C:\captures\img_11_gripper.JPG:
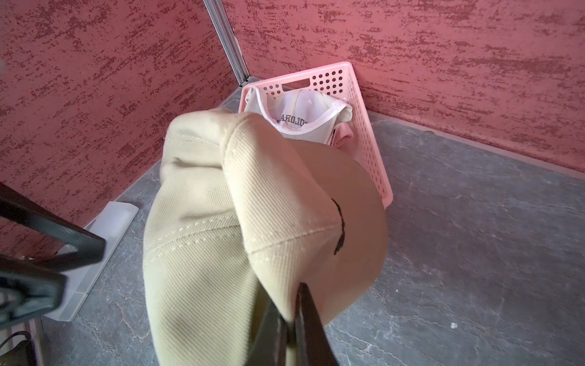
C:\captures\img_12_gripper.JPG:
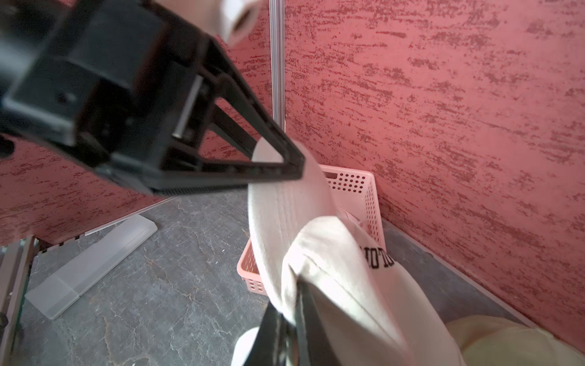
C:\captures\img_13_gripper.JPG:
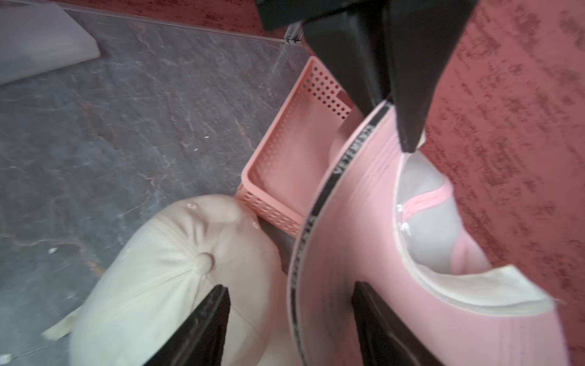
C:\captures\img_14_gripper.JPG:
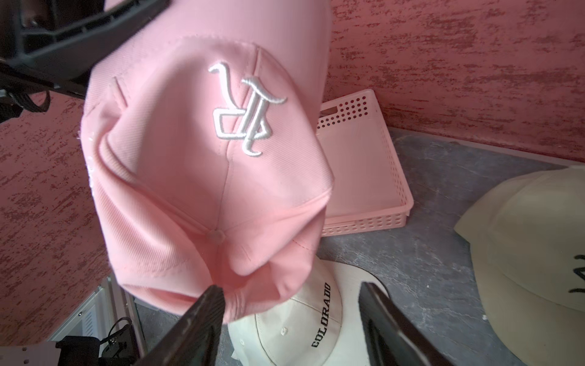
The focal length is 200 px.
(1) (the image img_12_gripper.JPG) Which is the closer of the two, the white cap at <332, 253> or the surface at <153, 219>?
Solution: the white cap at <332, 253>
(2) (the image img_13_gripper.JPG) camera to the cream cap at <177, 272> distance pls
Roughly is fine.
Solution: approximately 147 mm
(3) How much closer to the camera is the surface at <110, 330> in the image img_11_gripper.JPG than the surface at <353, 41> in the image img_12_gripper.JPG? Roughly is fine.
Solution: 123 mm
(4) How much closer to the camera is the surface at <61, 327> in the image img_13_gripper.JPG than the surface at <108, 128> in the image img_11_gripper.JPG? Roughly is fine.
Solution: 316 mm
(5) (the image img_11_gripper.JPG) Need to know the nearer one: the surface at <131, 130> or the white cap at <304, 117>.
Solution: the white cap at <304, 117>
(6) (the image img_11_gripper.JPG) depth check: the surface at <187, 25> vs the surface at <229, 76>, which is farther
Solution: the surface at <229, 76>
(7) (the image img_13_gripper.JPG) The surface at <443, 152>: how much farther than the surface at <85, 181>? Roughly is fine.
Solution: approximately 184 mm
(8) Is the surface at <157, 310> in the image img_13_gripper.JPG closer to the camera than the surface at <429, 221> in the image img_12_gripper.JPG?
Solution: yes
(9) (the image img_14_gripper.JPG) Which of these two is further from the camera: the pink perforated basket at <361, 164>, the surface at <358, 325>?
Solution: the pink perforated basket at <361, 164>
